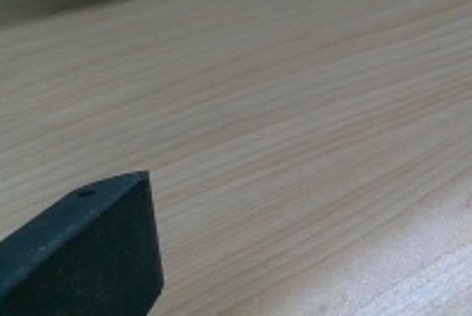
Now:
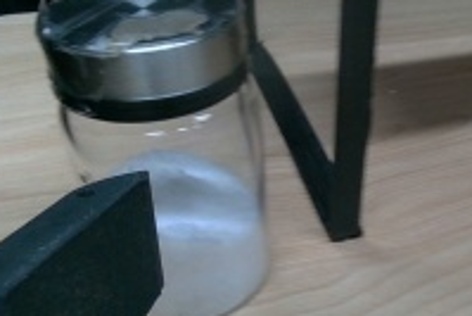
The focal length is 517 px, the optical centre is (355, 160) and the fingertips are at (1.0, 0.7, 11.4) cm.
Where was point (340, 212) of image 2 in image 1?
out of view
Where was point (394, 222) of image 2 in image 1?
[15, 92]
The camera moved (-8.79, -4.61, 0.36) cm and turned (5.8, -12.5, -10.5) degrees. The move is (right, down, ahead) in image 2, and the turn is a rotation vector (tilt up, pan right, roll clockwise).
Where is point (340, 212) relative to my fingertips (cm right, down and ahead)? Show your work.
Same point in image 1: out of view, so can't triangulate
Depth by eye ≈ 18.2 cm
Right of the camera = (x − centre x) × depth / focal length = (340 − 355) × 18.2 / 517 = -0.5 cm
Down from the camera = (y − centre y) × depth / focal length = (212 − 160) × 18.2 / 517 = 1.8 cm
Offset = (right, down, depth) − fingertips = (-0.5, 1.8, 18.2) − (1.0, 0.7, 11.4) = (-1.5, 1.1, 6.8) cm
Between the fingers? no
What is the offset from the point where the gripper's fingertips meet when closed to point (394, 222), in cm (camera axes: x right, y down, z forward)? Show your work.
Same point in image 1: (15, 92)
Lens distortion: small
Without the rotation = (15, 92) rotated by (-5.8, 12.5, 10.5) degrees = (172, 105)
Shift in x = 172 − 394 = -222 px
Pixels from centre = 172 − 355 = -183 px
Depth = (focal length × move right − pixels from centre × move ahead) / shift = (517 × (-8.79) − (-183) × 0.36) / (-222) = (-4544.43 − (-65.88)) / (-222) = -4478.55 / (-222) = 20.2 cm
Right of the camera = (x − centre x) × depth / focal length = (394 − 355) × 20.2 / 517 = 1.5 cm
Down from the camera = (y − centre y) × depth / focal length = (222 − 160) × 20.2 / 517 = 2.4 cm
Offset = (right, down, depth) − fingertips = (1.5, 2.4, 20.2) − (1.0, 0.7, 11.4) = (0.5, 1.7, 8.8) cm
Between the fingers? no
